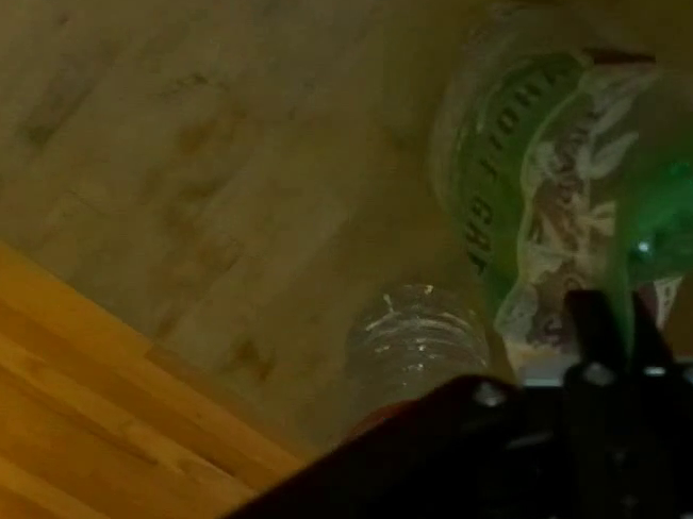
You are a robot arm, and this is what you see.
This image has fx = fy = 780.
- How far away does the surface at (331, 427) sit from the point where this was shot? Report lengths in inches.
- 15.1 in
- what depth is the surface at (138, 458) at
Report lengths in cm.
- 151.6 cm
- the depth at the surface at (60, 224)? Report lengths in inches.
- 13.7 in
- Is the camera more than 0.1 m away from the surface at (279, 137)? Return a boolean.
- true
